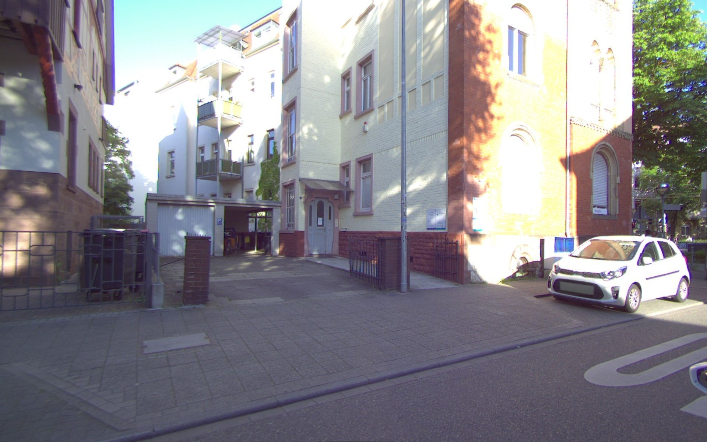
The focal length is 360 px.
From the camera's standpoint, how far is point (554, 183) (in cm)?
1251

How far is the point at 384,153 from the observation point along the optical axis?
13400mm

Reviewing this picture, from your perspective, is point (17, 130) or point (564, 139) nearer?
point (17, 130)

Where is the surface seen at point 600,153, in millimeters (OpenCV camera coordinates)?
(9557, -2640, 14210)

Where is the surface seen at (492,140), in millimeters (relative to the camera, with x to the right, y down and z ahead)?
(4053, -2391, 10819)

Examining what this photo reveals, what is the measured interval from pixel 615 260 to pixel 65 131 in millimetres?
14131

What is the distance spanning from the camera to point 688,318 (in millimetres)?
6508

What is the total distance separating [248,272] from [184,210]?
7.15 meters

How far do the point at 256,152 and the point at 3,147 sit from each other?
59.9 ft

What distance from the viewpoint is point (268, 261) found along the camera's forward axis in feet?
40.9

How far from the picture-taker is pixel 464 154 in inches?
403

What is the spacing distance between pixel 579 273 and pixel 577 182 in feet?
22.1

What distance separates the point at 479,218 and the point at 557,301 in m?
3.34

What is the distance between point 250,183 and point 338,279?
18679mm

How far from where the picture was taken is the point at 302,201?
51.3ft

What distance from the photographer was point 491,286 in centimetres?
907

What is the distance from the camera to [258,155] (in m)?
25.7

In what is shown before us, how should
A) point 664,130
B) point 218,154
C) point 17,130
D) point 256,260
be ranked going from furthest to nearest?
point 218,154
point 664,130
point 256,260
point 17,130

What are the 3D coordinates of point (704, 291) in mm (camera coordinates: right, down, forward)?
(9112, 1703, 9473)

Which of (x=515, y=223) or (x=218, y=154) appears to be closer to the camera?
(x=515, y=223)

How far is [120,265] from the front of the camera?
679 cm

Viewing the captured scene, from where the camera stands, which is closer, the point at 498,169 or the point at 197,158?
the point at 498,169

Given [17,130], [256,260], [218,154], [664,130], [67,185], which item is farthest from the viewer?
[218,154]
